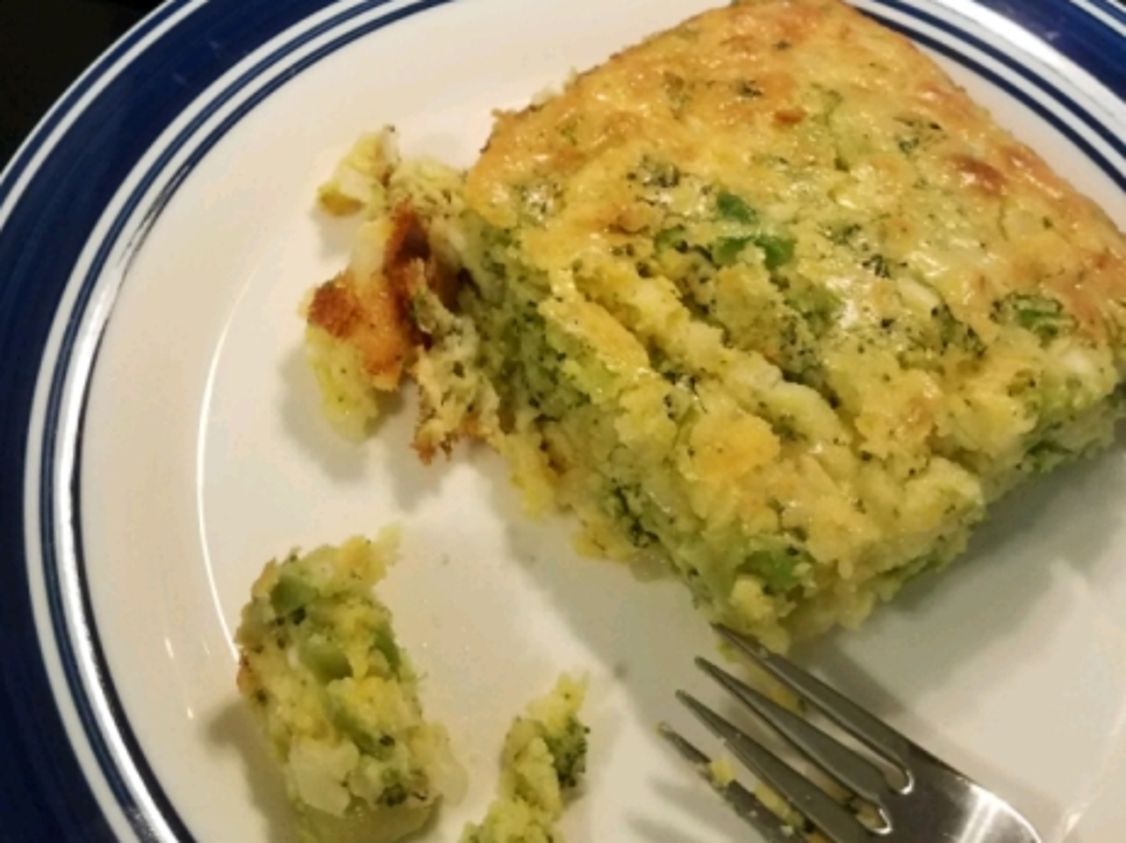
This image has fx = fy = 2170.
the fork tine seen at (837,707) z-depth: 13.8 in
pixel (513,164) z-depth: 15.4 in
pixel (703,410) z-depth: 14.2 in
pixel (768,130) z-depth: 15.2 in
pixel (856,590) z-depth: 14.3 in
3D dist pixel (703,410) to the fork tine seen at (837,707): 2.1 in
